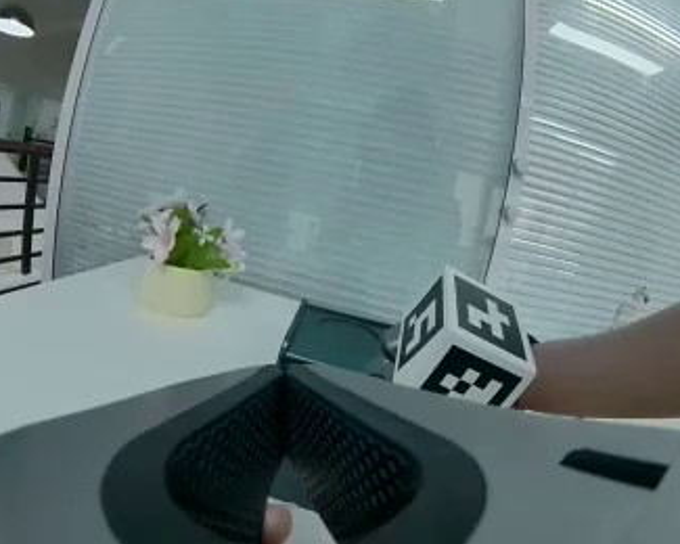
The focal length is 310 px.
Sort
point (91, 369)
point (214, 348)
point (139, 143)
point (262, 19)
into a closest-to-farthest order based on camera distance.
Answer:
1. point (91, 369)
2. point (214, 348)
3. point (262, 19)
4. point (139, 143)

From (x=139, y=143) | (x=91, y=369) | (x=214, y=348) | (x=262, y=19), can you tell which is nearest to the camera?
(x=91, y=369)

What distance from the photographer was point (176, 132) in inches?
25.29

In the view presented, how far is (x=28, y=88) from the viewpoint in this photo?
123.4cm

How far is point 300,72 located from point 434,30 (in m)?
0.320

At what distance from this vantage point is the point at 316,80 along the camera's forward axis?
0.605m

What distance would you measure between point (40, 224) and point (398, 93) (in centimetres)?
253.8

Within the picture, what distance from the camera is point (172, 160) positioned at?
659mm

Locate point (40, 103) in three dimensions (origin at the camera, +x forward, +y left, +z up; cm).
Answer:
(137.7, 203.9, 107.6)

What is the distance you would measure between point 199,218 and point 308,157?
0.286m

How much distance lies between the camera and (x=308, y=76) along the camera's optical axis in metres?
0.603

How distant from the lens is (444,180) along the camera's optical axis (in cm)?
64.4

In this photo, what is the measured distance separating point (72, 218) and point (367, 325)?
0.862 metres

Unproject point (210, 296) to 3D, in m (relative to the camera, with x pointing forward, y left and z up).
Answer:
(0.515, 0.219, -0.046)

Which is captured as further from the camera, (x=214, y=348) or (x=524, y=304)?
(x=524, y=304)

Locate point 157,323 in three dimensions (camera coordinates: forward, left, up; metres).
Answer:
(0.442, 0.275, -0.088)

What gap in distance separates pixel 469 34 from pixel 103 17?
1003 mm

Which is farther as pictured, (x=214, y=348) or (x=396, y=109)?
(x=396, y=109)

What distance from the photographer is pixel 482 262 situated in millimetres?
679

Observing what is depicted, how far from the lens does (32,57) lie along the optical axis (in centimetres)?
116.3

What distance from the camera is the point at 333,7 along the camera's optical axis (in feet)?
1.840

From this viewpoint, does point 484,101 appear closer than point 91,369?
No

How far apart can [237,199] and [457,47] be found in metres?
0.608
